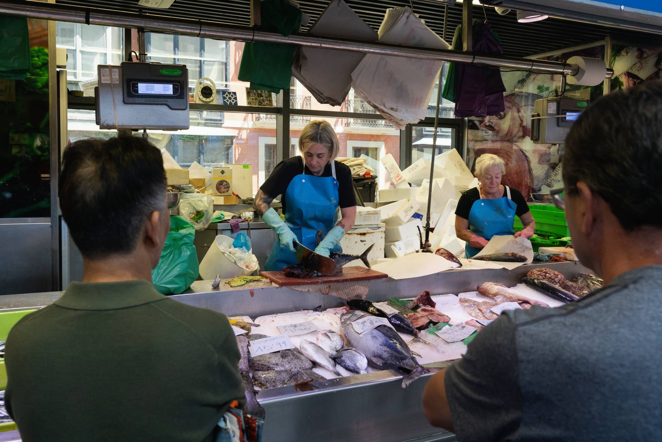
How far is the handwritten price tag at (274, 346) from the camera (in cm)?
225.8
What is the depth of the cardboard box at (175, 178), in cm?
560.9
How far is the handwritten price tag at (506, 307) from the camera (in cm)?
299.6
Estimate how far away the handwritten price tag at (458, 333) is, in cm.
260.4
